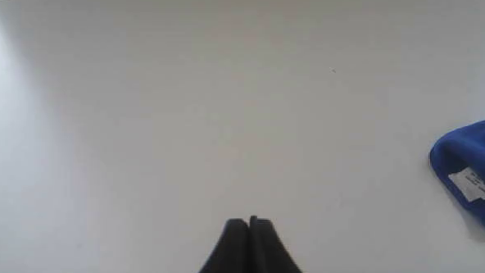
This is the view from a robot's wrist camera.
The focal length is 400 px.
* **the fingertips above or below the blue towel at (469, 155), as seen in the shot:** below
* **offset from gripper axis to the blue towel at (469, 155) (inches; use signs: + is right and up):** +5.6, -1.1
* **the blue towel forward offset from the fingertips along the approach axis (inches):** 5.4
